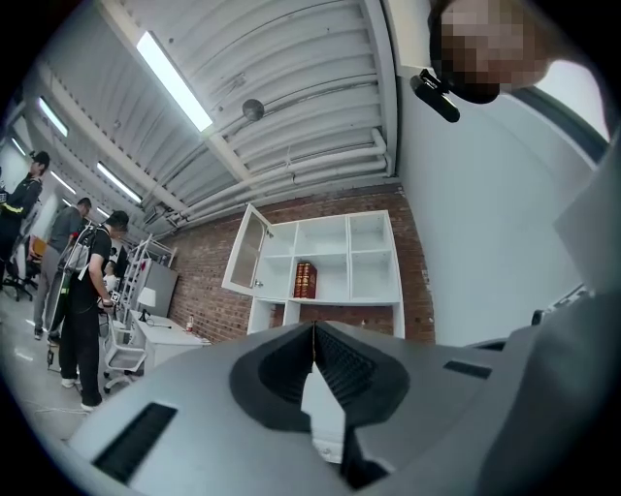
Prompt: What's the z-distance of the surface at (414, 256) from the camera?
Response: 105.9 centimetres.

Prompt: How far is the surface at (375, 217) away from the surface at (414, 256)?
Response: 47.9 centimetres.

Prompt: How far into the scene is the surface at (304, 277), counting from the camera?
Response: 104.2 centimetres.

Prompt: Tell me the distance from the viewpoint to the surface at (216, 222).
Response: 231.2 centimetres.

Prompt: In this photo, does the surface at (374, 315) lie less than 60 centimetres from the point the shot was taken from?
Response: No.

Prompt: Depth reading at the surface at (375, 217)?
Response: 103.3 centimetres.

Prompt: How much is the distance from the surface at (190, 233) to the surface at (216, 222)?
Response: 91.0 centimetres.

